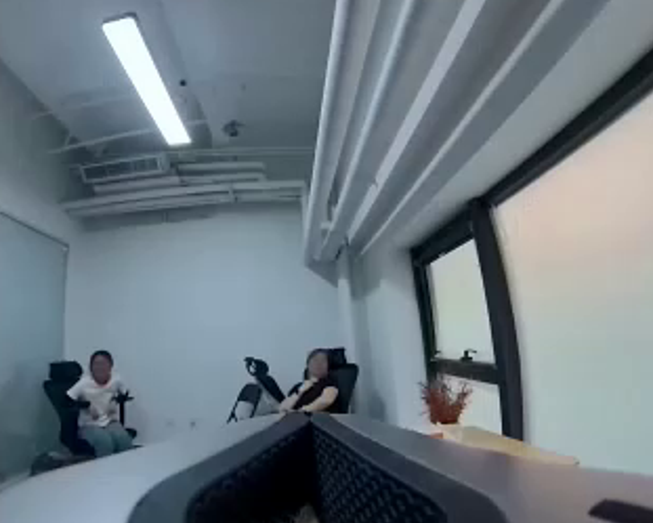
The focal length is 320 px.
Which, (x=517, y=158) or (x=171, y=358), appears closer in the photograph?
(x=517, y=158)

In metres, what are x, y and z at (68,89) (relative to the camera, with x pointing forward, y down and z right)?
(2.130, -1.562, -2.302)

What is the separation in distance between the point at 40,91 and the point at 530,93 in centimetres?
357.7

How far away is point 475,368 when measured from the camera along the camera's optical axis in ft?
5.582

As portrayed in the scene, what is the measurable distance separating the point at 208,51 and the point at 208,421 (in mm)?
3425

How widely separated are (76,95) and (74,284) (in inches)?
80.71

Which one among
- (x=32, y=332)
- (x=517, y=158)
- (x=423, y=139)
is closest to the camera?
(x=517, y=158)

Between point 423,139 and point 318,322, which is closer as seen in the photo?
point 423,139

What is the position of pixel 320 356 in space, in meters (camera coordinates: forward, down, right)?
(2.498, 0.763, -0.047)

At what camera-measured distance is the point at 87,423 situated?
203.1 centimetres

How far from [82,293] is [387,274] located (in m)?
3.263

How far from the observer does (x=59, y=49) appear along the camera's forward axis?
173.6 centimetres

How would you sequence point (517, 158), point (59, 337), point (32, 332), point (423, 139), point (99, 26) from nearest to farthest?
point (517, 158)
point (423, 139)
point (99, 26)
point (32, 332)
point (59, 337)

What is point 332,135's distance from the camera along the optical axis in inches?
49.63

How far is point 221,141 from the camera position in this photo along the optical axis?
3.026 metres

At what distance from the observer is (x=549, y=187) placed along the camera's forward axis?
1.178 metres

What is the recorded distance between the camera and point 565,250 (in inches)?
44.35

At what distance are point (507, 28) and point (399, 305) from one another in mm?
1912

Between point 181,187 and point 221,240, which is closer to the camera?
point 181,187

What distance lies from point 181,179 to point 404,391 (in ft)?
9.331

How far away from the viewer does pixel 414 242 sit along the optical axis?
2.329 metres

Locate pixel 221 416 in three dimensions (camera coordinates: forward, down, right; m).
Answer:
(3.036, 1.641, -1.085)

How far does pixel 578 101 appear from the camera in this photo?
0.816m
